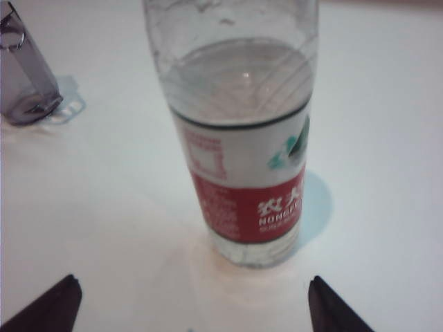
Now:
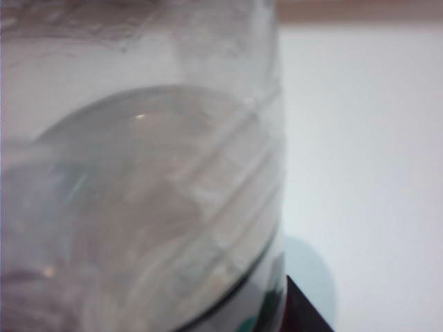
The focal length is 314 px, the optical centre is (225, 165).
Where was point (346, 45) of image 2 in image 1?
[409, 21]
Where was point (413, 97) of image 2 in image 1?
out of view
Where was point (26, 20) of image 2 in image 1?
out of view
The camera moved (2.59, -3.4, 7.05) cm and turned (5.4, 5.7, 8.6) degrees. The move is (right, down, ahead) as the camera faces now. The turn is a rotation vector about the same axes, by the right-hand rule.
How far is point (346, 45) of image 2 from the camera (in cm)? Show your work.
Match in image 1: (409, 21)
Lens distortion: small
Corrected for the turn = (409, 21) rotated by (-5.4, -5.7, -8.6) degrees = (344, 40)
Parallax in y = 40 - 45 = -5 px, too small to triangulate
Estimated depth ≈ 35.0 cm
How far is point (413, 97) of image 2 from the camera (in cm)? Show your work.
Match in image 1: out of view, so can't triangulate
Estimated depth ≈ 27.0 cm
